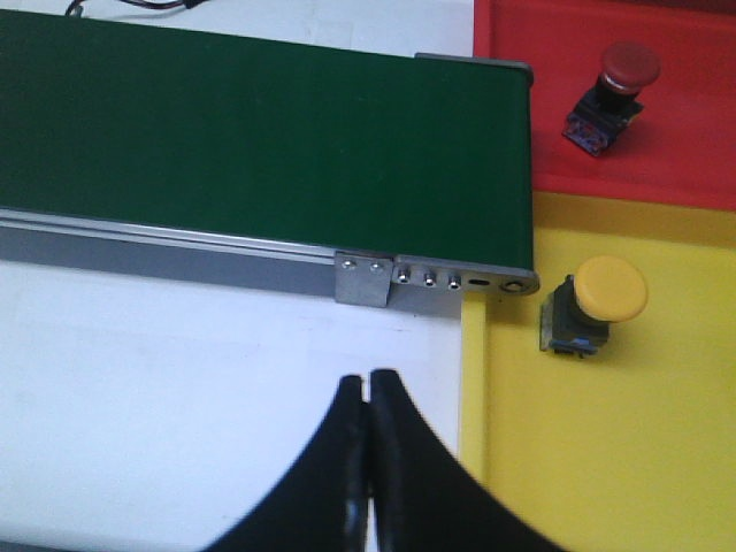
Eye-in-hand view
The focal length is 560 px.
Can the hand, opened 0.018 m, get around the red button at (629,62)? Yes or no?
No.
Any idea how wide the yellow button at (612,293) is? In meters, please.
0.038 m.
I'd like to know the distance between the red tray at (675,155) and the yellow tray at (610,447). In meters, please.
0.233 m.
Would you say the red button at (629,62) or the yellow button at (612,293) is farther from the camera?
The red button.
